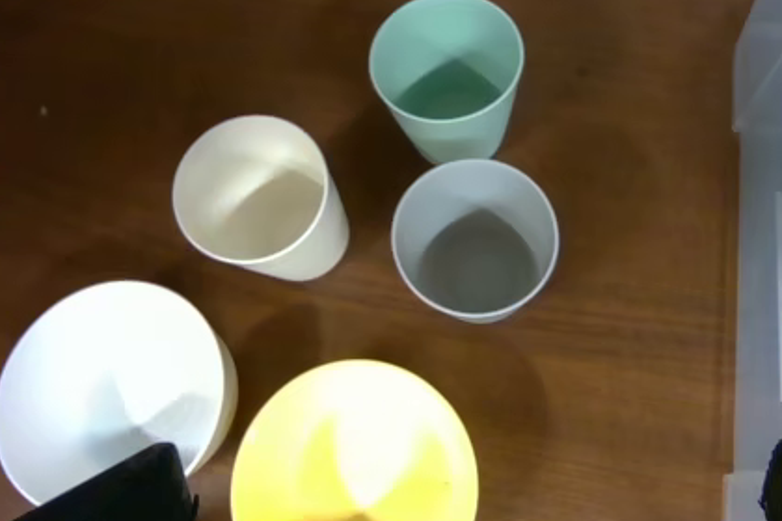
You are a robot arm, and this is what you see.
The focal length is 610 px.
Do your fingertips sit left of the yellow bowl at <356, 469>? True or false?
False.
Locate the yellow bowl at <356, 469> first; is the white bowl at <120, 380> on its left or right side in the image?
left
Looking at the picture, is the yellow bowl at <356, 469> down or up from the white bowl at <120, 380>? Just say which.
down
